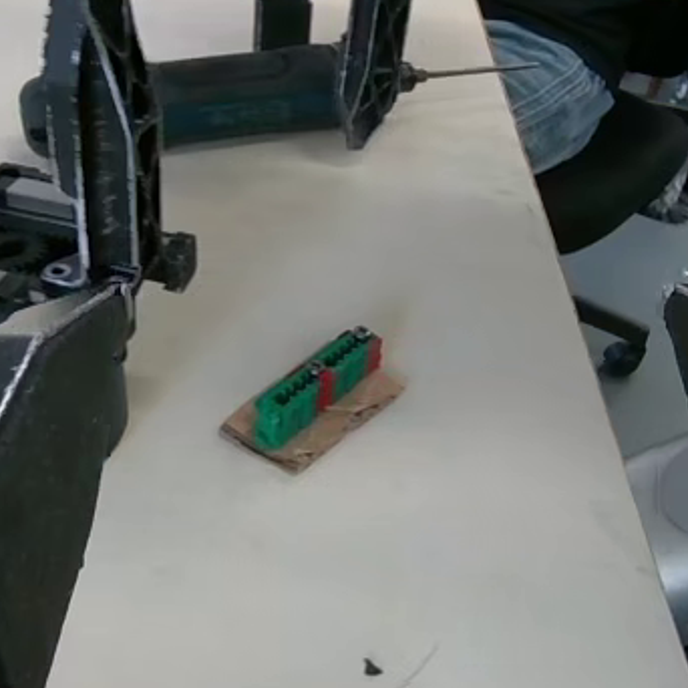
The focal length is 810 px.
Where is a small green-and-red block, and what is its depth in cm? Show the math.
Position in the image: (338, 369)
Edge pixels: (300, 366), (331, 406)
Apparent size = √((331 - 300)² + (406 - 366)²) = 51 px
True size ≈ 1.5 cm
Depth = focal length × true size / apparent size = 810 × 1.5 / 51 = 23.8 cm
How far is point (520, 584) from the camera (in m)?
0.20
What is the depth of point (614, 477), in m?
0.23
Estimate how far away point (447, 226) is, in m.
0.33
